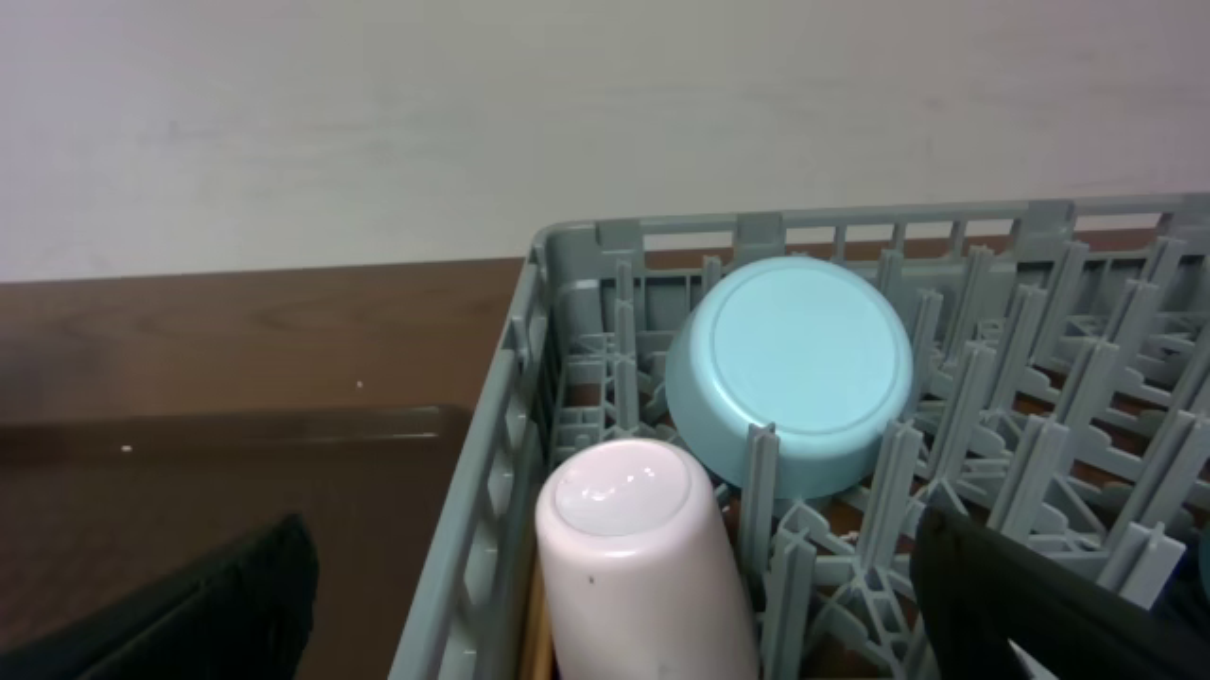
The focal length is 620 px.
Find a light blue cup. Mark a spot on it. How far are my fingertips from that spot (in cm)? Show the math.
Where the fingertips would meet: pixel (597, 562), depth ~ 9.5 cm
Light blue cup: pixel (791, 350), depth ~ 26.7 cm
Ahead = object depth - fingertip depth = 26.7 - 9.5 = 17.2 cm
Right of the fingertips ~ 8.4 cm
Down from the fingertips ~ -2.9 cm
Straight-line distance = sqrt(ahead**2 + right**2 + down**2) = sqrt(17.2**2 + 8.4**2 + (-2.9)**2) = 19.4 cm
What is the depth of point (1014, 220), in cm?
40.5
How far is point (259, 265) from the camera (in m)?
0.635
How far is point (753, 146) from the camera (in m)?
0.552
